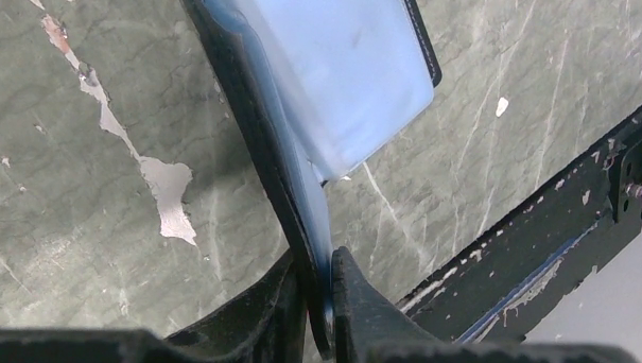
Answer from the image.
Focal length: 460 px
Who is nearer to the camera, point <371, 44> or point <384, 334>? Closer: point <384, 334>
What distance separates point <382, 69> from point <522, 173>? ~0.140 metres
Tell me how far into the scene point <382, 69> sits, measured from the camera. The depth is 0.185 metres.
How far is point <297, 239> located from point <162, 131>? It's about 0.066 metres.
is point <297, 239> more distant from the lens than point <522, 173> No.
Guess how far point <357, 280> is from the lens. 0.108 metres from the camera.
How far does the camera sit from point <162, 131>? I'd estimate 0.158 metres.
